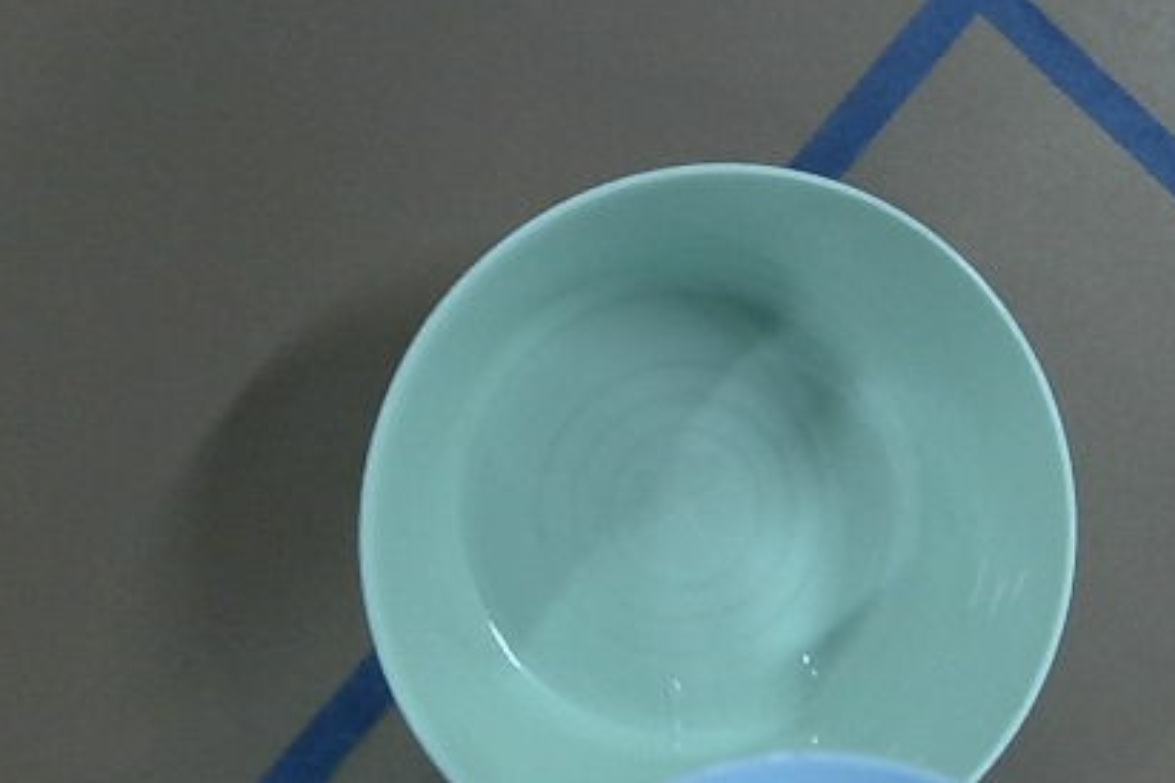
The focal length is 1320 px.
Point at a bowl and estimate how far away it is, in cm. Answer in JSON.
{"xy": [719, 484], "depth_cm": 25.5}
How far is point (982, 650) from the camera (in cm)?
23.7
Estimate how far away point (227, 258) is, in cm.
24.1
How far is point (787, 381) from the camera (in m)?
0.257
